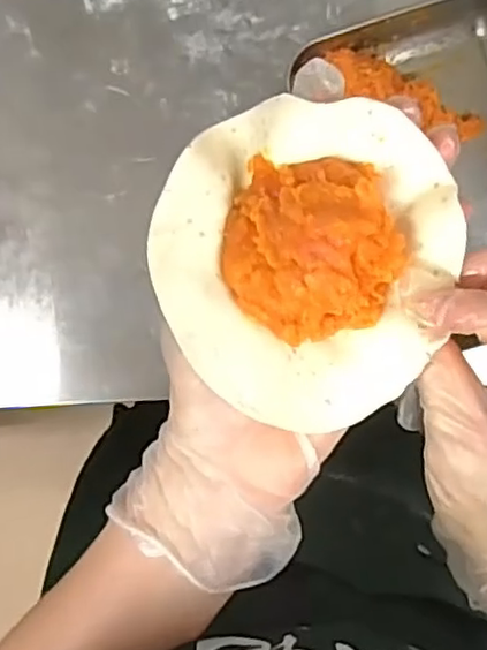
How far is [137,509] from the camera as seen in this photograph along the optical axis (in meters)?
0.295

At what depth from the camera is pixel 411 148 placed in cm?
27.0

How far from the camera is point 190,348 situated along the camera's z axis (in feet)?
0.883

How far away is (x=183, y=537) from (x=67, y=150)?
378mm

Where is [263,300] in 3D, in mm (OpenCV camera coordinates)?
(7, -9, 272)

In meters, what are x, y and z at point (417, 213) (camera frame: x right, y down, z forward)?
(0.066, -0.043, 0.279)

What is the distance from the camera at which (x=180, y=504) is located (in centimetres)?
28.5

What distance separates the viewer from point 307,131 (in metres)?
0.269

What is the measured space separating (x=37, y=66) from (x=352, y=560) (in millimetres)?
445

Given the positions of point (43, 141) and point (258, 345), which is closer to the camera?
point (258, 345)

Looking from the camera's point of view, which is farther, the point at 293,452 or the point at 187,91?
the point at 187,91

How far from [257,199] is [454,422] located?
0.112 meters

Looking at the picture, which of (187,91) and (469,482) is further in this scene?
(187,91)

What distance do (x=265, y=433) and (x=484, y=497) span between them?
3.41 inches

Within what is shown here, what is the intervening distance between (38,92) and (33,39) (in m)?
0.040

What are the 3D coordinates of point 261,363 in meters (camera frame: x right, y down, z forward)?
(0.007, 0.014, 0.279)

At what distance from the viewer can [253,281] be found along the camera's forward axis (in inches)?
10.59

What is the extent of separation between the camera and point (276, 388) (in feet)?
0.917

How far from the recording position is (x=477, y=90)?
0.588m

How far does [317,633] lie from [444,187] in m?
0.198

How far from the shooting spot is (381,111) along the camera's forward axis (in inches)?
10.41
